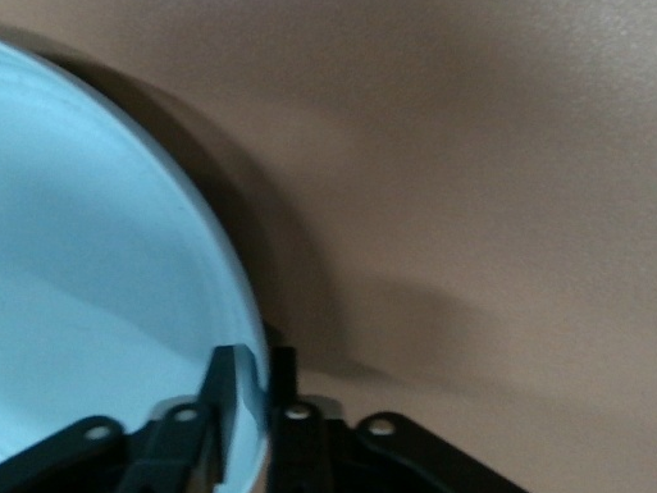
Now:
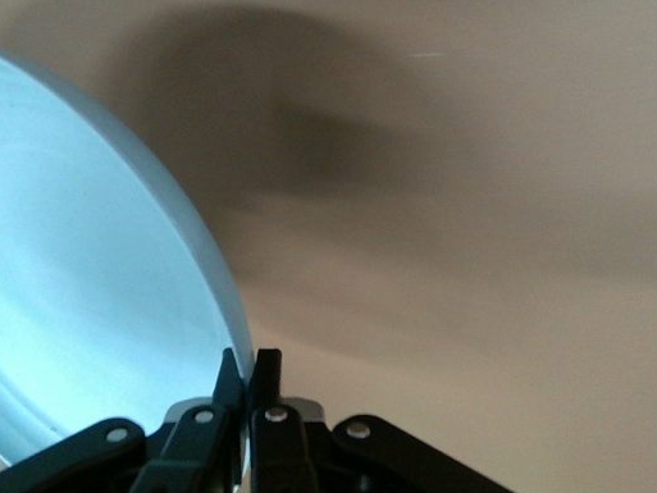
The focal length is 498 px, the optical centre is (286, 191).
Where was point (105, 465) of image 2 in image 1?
on the gripper
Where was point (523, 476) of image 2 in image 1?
out of view
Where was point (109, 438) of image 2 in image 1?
on the gripper
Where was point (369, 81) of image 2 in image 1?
out of view
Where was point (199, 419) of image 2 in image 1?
on the gripper
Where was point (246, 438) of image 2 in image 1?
on the gripper
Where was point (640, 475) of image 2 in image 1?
out of view
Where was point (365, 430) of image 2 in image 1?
on the gripper
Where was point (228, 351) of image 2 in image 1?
on the gripper
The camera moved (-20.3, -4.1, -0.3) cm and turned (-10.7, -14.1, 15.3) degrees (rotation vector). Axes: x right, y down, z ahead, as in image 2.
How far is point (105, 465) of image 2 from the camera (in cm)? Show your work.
Same point in image 1: it moves with the camera, so can't triangulate
Depth ≈ 10.0 cm
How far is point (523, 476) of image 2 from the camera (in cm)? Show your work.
Same point in image 1: out of view, so can't triangulate
Depth ≈ 30.8 cm
